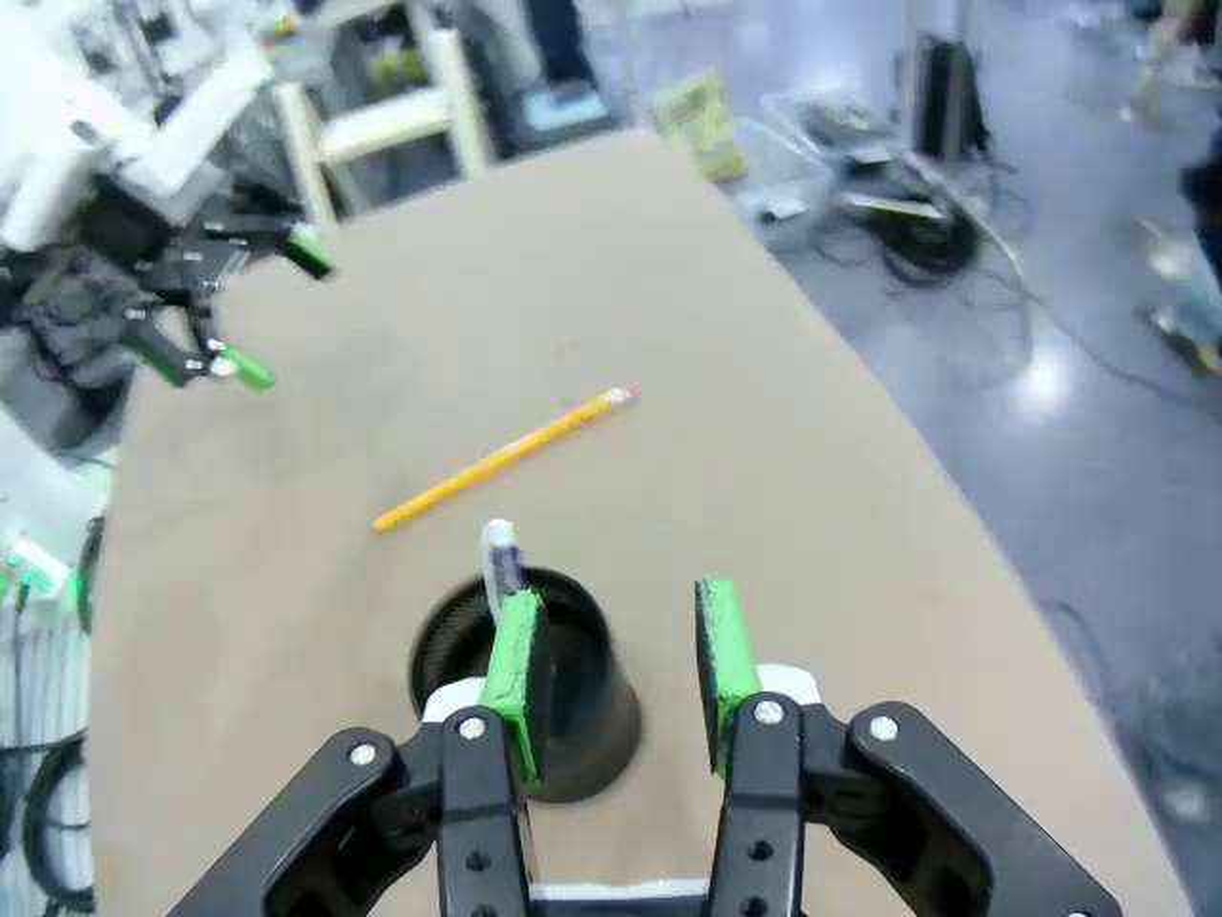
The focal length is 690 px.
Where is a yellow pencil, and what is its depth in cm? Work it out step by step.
Position in the image: (613, 400)
Opposite edges: (374, 527), (628, 390)
Size in the image = √((628 - 374)² + (527 - 390)²) = 289 px
Actual size ≈ 18.5 cm
Depth = focal length × actual size / size in the image = 690 × 18.5 / 289 = 44.2 cm
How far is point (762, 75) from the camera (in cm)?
256.3
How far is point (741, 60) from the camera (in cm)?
269.8
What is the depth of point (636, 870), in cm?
28.5
